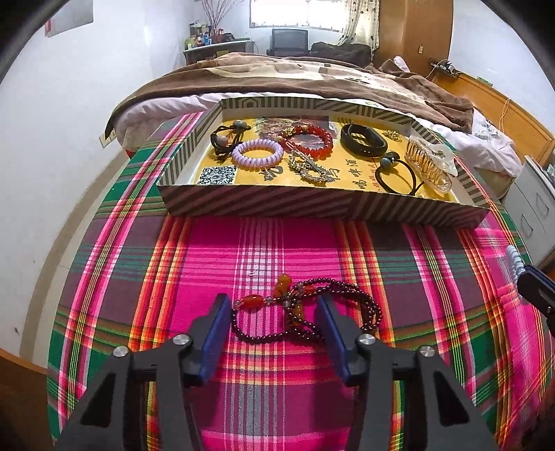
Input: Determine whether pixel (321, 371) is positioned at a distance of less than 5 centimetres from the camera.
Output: no
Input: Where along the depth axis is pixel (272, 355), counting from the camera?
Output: 10.8 centimetres
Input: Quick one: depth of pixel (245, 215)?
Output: 16.6 centimetres
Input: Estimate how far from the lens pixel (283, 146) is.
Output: 22.3 centimetres
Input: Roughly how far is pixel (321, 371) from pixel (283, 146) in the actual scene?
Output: 21.7 centimetres
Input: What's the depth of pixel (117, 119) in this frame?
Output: 51.9 centimetres
